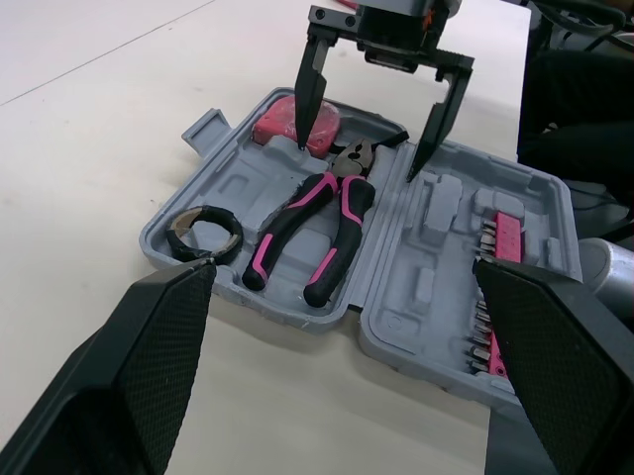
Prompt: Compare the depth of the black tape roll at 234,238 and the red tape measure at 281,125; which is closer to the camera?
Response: Between the red tape measure at 281,125 and the black tape roll at 234,238, the nearer to the camera turns out to be the black tape roll.

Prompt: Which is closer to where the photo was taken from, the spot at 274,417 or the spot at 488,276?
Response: Checking the spot at 274,417 against the spot at 488,276, the one with less depth is the spot at 488,276.

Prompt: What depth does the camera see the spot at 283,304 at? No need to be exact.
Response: The image puts the spot at 283,304 at a depth of 214 mm.

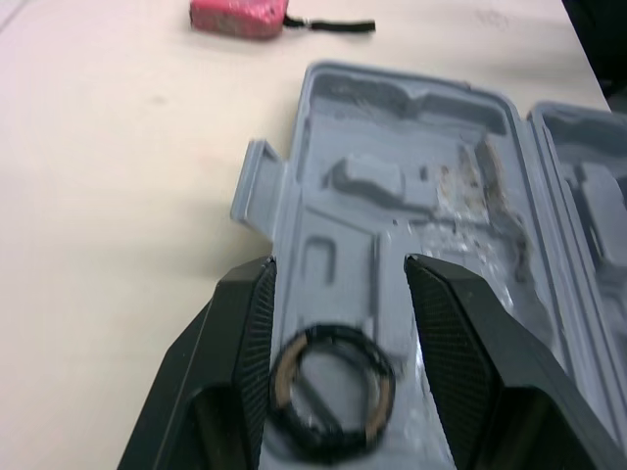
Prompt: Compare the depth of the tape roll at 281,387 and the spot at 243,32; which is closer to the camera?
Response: Between the spot at 243,32 and the tape roll at 281,387, the nearer to the camera turns out to be the tape roll at 281,387.

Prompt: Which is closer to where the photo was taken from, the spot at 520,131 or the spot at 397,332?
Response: Checking the spot at 520,131 against the spot at 397,332, the one with less depth is the spot at 397,332.

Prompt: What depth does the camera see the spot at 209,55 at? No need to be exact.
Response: The image puts the spot at 209,55 at a depth of 241 mm.

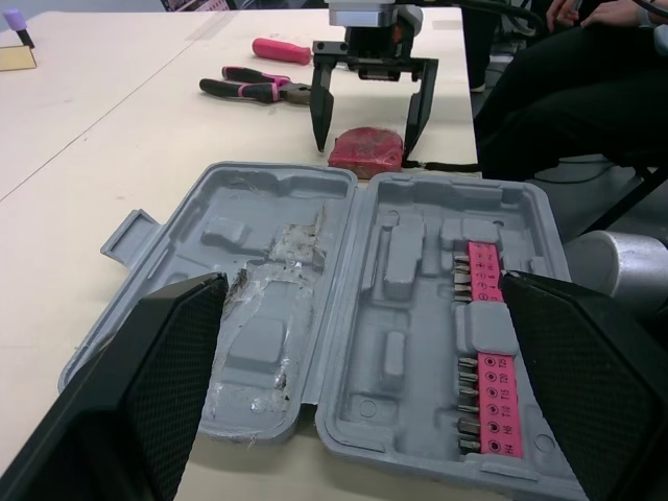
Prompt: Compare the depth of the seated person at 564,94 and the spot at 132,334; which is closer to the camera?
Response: Between the spot at 132,334 and the seated person at 564,94, the nearer to the camera turns out to be the spot at 132,334.

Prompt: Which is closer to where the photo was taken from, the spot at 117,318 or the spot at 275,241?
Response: Checking the spot at 117,318 against the spot at 275,241, the one with less depth is the spot at 117,318.

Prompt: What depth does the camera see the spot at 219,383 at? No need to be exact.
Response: The image puts the spot at 219,383 at a depth of 204 mm.

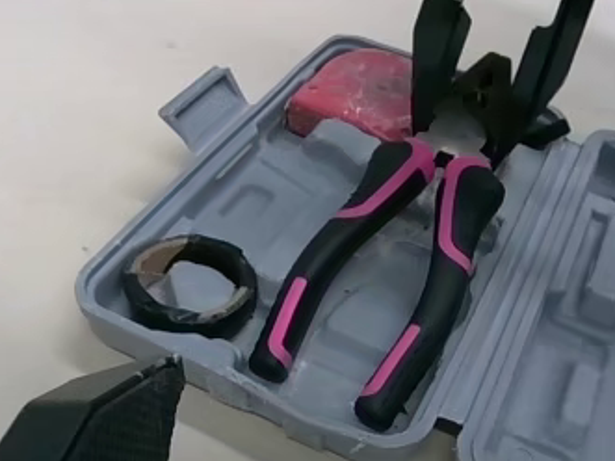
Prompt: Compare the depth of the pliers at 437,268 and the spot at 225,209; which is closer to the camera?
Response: Between the spot at 225,209 and the pliers at 437,268, the nearer to the camera turns out to be the pliers at 437,268.

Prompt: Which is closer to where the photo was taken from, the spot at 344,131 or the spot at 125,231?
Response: Checking the spot at 344,131 against the spot at 125,231, the one with less depth is the spot at 125,231.

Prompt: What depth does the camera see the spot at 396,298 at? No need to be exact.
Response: The image puts the spot at 396,298 at a depth of 256 mm.

